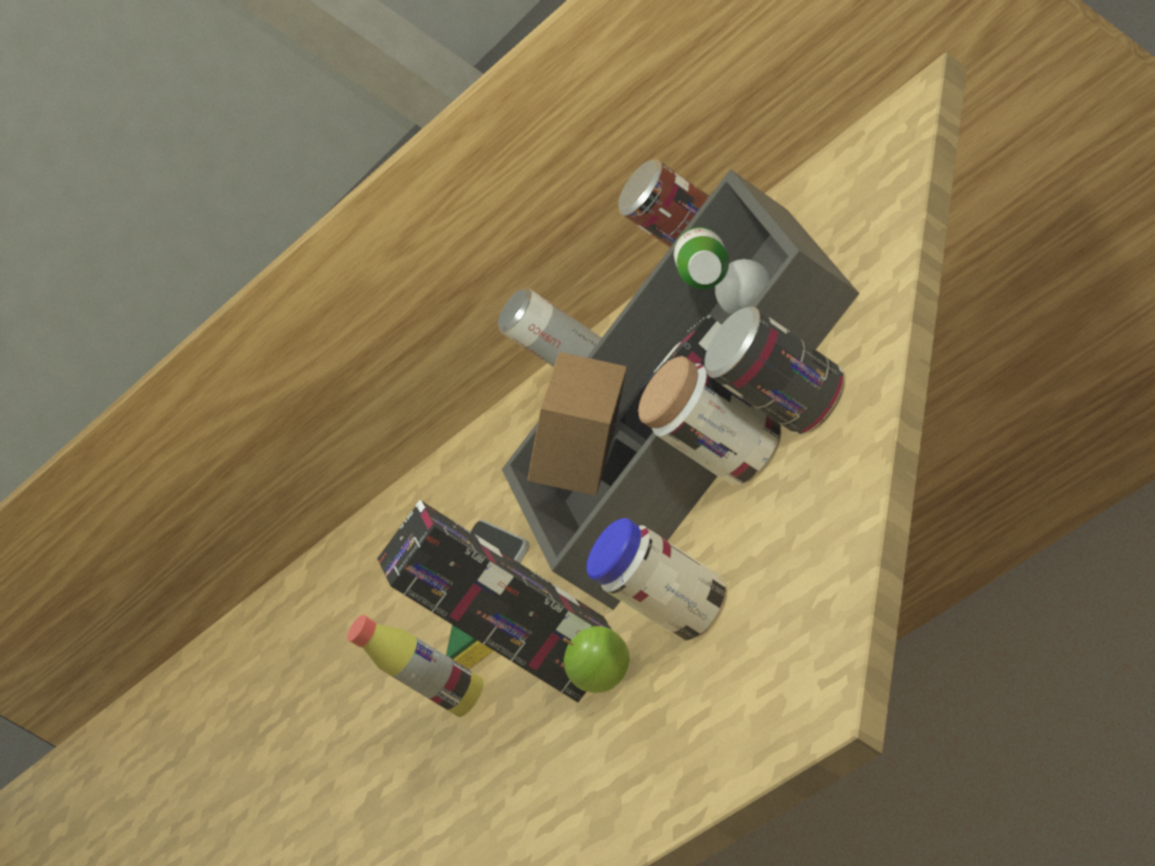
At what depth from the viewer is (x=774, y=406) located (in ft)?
10.213

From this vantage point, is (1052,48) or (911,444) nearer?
(911,444)

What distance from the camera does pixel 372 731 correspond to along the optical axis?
11.786 feet

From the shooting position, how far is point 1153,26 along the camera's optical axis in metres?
4.604

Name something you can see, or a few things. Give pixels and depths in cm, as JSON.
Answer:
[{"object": "ball", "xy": [741, 285], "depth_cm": 331.8}]

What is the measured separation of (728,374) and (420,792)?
593mm

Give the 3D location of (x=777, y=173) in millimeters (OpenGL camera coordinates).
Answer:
(216, 280, -3741)

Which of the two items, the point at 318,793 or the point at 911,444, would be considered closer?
the point at 911,444

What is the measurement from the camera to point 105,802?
13.598 ft

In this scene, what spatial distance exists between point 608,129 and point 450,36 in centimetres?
315.4

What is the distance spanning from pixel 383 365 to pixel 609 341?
2.196 feet

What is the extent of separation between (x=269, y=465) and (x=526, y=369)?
1.276 ft

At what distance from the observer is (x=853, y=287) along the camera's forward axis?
3.217 m

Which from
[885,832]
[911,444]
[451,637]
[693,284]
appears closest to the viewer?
[911,444]

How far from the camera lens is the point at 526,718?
3.303 meters

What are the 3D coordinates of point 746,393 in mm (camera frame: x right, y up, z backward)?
(152, 36, -3107)

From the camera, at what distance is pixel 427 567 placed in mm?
3148

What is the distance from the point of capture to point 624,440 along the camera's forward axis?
3.460 metres
